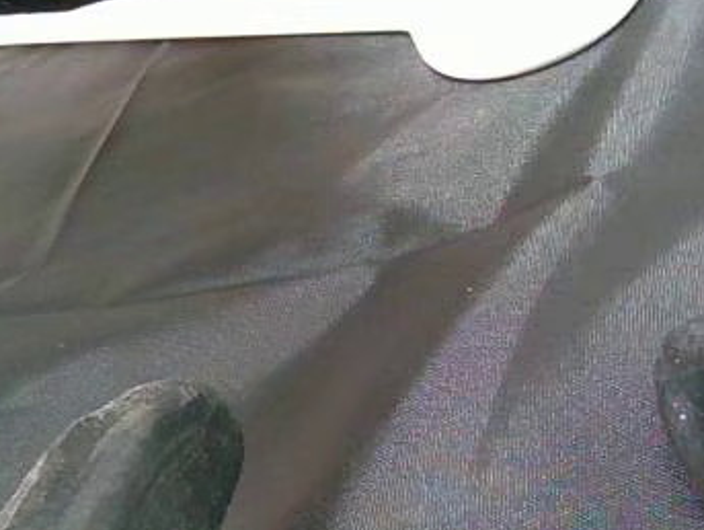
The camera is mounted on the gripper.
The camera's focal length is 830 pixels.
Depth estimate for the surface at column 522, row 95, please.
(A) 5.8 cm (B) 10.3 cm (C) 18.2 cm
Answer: (C) 18.2 cm
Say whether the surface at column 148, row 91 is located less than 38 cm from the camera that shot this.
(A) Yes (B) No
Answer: (A) Yes
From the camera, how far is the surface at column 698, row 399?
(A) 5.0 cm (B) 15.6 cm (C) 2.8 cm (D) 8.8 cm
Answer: (D) 8.8 cm
